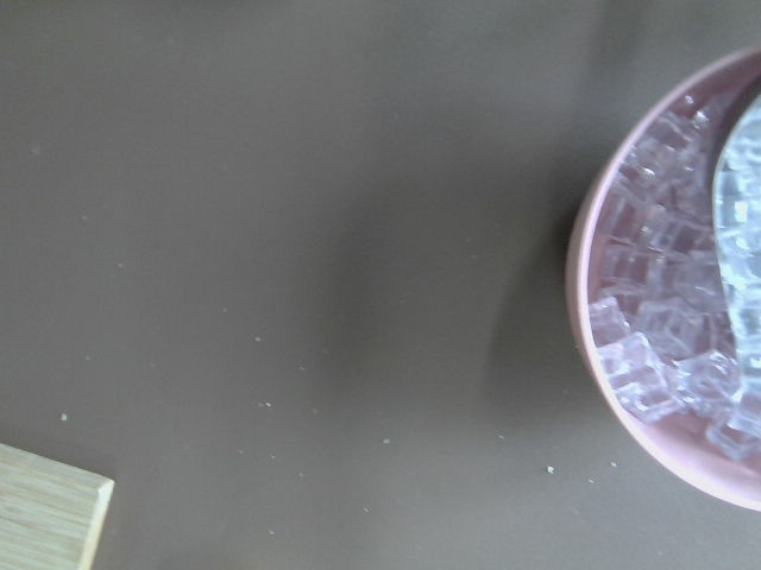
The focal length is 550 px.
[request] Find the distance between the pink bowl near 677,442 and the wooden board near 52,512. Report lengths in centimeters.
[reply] Roughly 33.8 cm
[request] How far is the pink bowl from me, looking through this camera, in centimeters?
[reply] Roughly 26.2 cm
